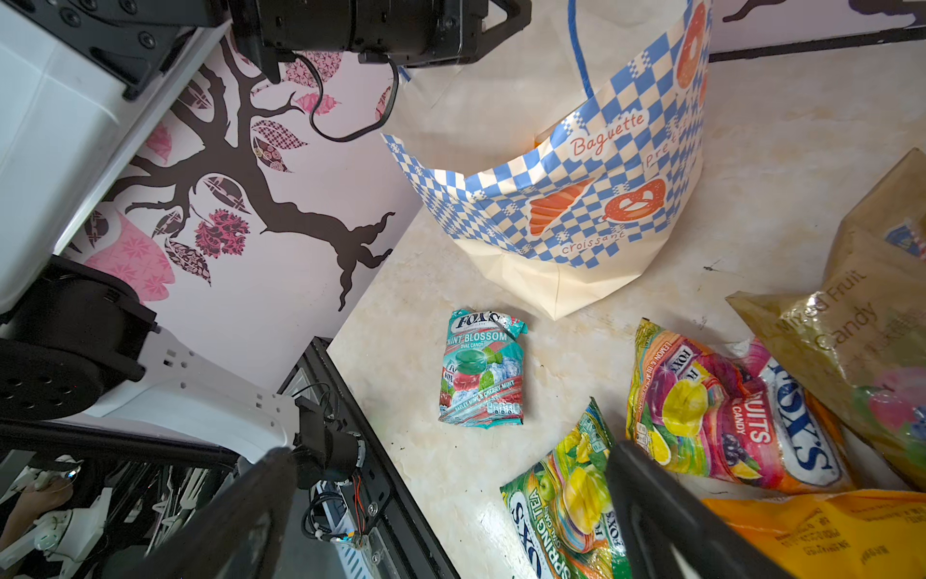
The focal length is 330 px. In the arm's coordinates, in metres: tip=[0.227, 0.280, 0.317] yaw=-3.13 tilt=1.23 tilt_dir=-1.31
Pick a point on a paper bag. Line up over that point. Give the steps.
Paper bag: pixel (561, 222)
Spot straight below the gripper: (641, 523)
Offset right in the image ≈ 0.035 m (as if seen from straight overhead; perspective puts the point's pixel left of the landing spot)
Offset up in the image ≈ 0.174 m
Image right, in the arm's axes = (cos(yaw), sin(yaw)) = (cos(-3.13), sin(-3.13)) = (-1.000, -0.012)
Image up, in the arm's axes = (-sin(yaw), cos(yaw)) = (0.012, -1.000)
Move = offset right × image right + offset up × image up = 0.035 × (-1.000, -0.012) + 0.174 × (0.012, -1.000) = (-0.033, -0.174) m
Target = tip + move = (0.227, 0.280) + (-0.033, -0.174) = (0.194, 0.106) m
Length of the move = √((-0.033)² + (-0.174)²) = 0.177 m
Lined up to begin with (within 0.02 m)? 0.177 ≥ 0.02, so no
